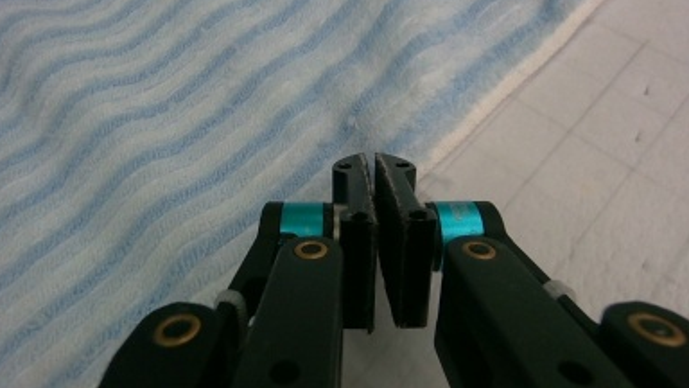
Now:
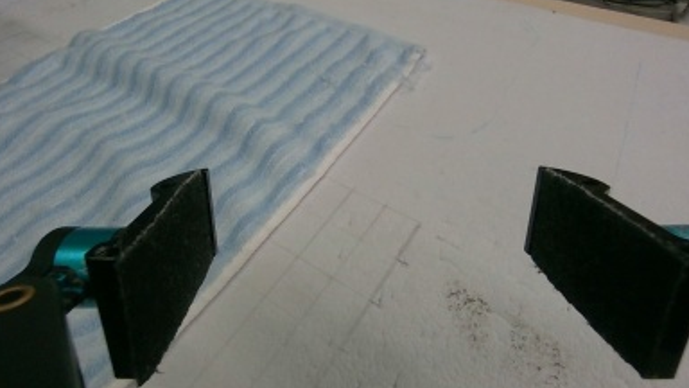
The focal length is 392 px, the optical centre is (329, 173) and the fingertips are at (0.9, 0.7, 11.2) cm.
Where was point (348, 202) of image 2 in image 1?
[641, 58]
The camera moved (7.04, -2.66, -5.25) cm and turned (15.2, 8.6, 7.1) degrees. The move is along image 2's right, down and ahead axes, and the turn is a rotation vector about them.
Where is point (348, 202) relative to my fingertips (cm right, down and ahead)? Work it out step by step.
Same point in image 1: (641, 58)
Lens distortion: small
Corrected for the turn = (641, 58) rotated by (-15.2, -8.6, -7.1) degrees = (535, 142)
Disparity in x = 535 − 348 = 187 px
Pixels from centre = 535 − 329 = 206 px
Depth = (focal length × move right − pixels from centre × move ahead) ÷ disparity = (392 × 7.04 − 206 × (-5.25)) ÷ 187 = (2759.68 − (-1081.5)) ÷ 187 = 3841.18 ÷ 187 = 20.5 cm
Right of the camera = (x − centre x) × depth ÷ focal length = (348 − 329) × 20.5 ÷ 392 = 1.0 cm
Down from the camera = (y − centre y) × depth ÷ focal length = (202 − 173) × 20.5 ÷ 392 = 1.5 cm
Offset = (right, down, depth) − fingertips = (1.0, 1.5, 20.5) − (0.9, 0.7, 11.2) = (0.1, 0.8, 9.3) cm
Is that point where the fingertips would close? no
